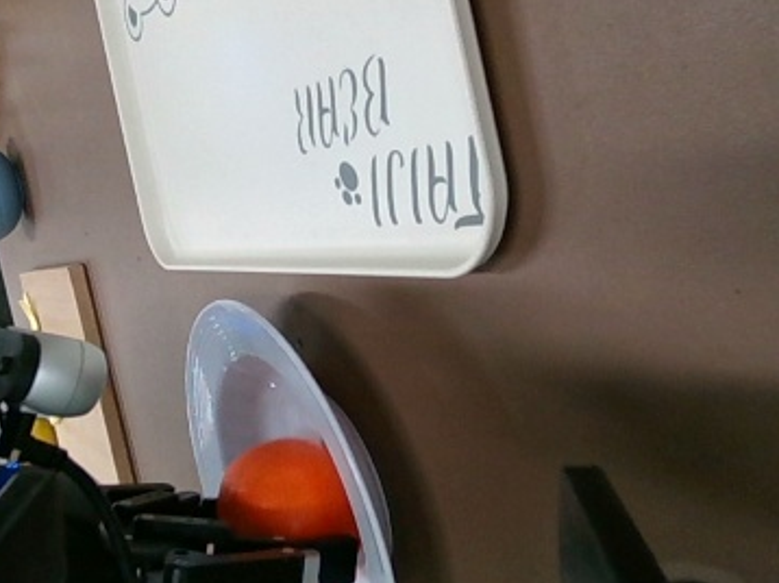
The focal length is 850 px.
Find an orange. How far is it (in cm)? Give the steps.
Position in the image: (283, 488)
Endpoints: (288, 438), (288, 540)
Apparent size = 540 - 438 = 102 px
True size ~ 4.8 cm
Depth = focal length * true size / apparent size = 850 * 4.8 / 102 = 40.0 cm
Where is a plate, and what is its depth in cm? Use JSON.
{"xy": [249, 355], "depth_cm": 43.4}
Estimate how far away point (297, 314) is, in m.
0.44
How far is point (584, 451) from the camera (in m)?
0.27
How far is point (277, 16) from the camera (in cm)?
38.8
